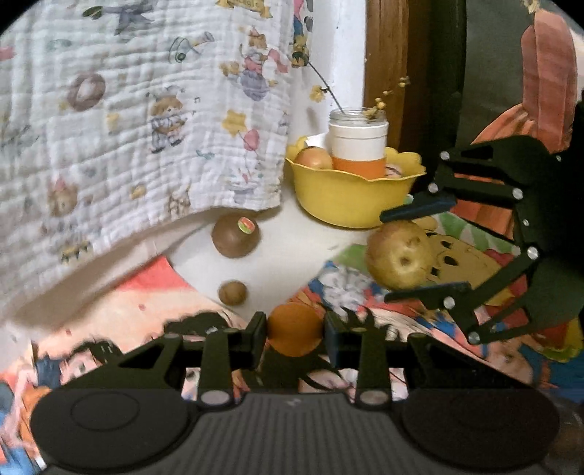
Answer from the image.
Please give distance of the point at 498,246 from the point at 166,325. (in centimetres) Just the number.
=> 50.3
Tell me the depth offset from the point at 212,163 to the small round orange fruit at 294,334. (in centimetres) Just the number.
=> -12.1
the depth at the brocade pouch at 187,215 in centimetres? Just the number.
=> can't see any brocade pouch
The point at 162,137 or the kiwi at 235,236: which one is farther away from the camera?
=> kiwi at 235,236
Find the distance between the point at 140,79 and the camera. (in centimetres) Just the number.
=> 17.8
